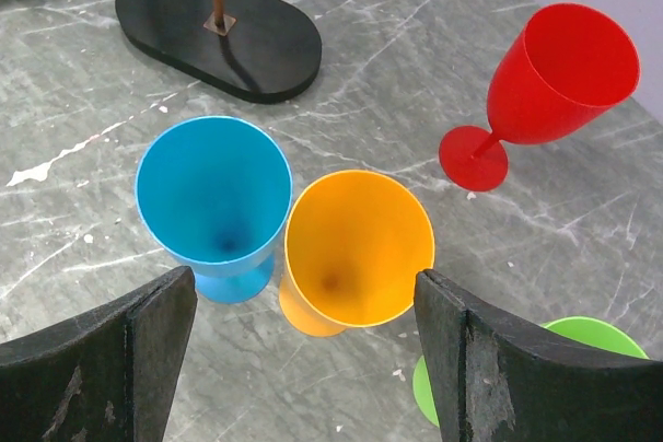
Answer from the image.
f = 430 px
(1) Tell me the name of whichever is closer to the gripper's fingertips, the orange cup at (360, 237) or the red goblet at (569, 68).
Solution: The orange cup.
(2) The red goblet at (569, 68) stays put; if you carried the blue cup at (214, 186) there, would you move it right or left across the image?
Solution: Right.
(3) Answer down or up: on screen, which way is the red goblet at (569, 68) from the blue cup at (214, 186)?
Solution: Up.
